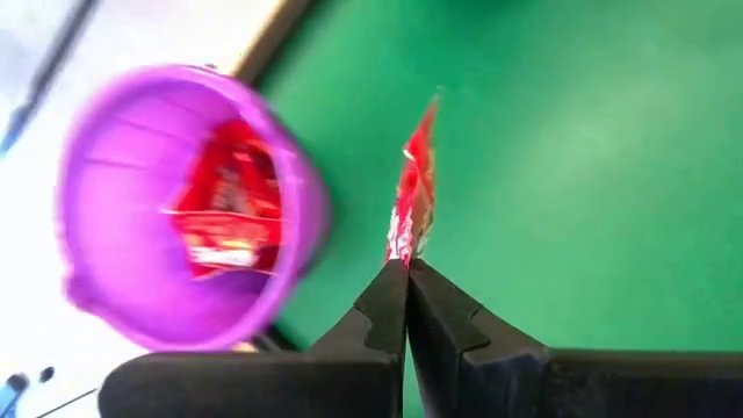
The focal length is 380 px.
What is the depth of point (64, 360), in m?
0.41
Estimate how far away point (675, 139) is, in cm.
26.9
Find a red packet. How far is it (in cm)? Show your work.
Pixel: (228, 173)
Edges: (216, 129), (230, 269)
Apparent span = sqrt((230 - 216)**2 + (269 - 129)**2) = 141 px
Physical span ~ 10.3 cm
Depth = focal length * physical span / apparent span = 380 * 10.3 / 141 = 27.8 cm
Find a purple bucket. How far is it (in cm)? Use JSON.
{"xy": [148, 121], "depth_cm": 24.1}
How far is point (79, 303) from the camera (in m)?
0.22
